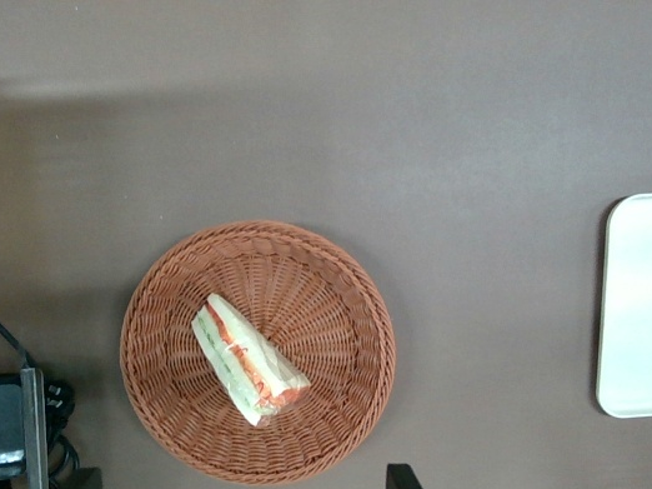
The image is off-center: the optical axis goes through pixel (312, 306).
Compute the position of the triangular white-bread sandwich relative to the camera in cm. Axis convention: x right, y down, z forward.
(-4.6, 7.0, 45.3)
